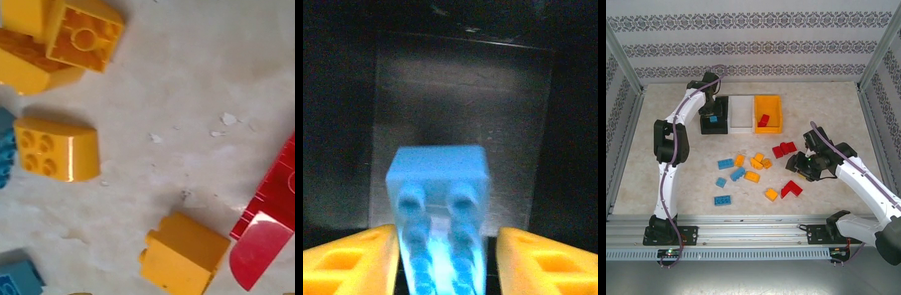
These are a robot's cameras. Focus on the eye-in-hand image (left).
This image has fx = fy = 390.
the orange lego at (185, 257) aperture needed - 4.4 centimetres.
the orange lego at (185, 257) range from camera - 21.1 centimetres.
